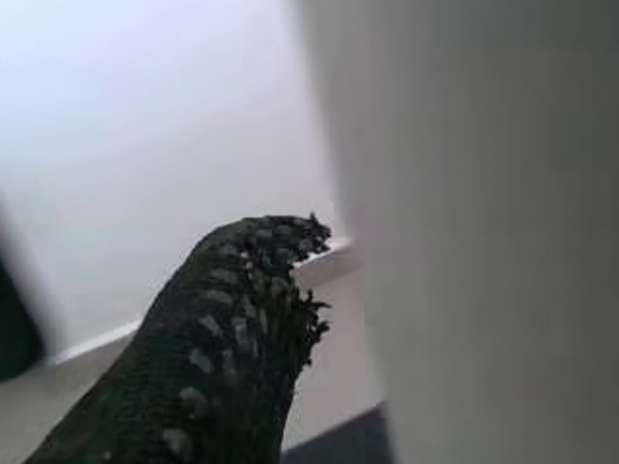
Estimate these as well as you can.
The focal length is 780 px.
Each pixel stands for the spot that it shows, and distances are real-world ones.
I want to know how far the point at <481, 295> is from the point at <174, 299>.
The segment joining the point at <481, 295> and the point at <174, 299> has a length of 0.047 meters.
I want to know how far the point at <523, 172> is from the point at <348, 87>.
The segment joining the point at <523, 172> and the point at <348, 87> has a length of 0.012 meters.
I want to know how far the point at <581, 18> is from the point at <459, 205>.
The segment joining the point at <581, 18> and the point at <459, 205> has a length of 0.013 meters.
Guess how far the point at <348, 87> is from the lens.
The point at <348, 87> lies at roughly 0.044 meters from the camera.
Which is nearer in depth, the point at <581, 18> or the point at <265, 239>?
Between the point at <581, 18> and the point at <265, 239>, the one more in the foreground is the point at <581, 18>.
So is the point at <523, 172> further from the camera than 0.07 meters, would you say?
No.
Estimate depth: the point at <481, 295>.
The camera sees the point at <481, 295> at a depth of 0.044 meters.
